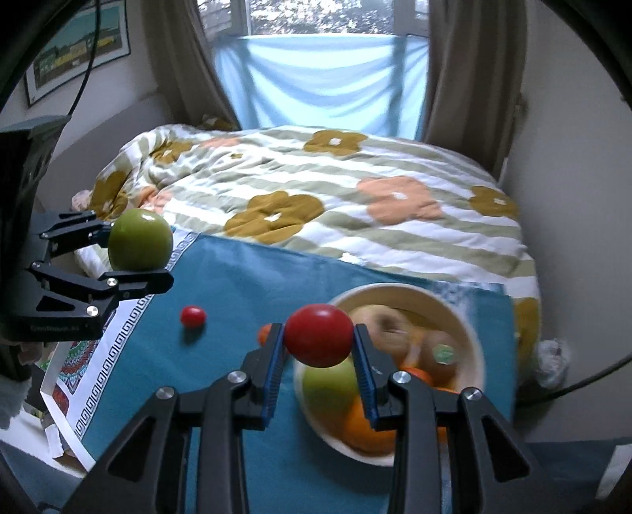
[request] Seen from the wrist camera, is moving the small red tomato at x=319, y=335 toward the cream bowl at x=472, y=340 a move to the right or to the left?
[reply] right
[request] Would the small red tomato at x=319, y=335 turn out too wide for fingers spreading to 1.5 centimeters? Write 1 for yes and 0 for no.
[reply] 1
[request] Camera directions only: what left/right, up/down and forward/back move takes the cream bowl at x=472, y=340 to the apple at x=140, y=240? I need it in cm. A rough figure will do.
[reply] left: 29 centimeters, up: 10 centimeters, back: 10 centimeters
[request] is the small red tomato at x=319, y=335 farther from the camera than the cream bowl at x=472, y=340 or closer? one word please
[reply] closer
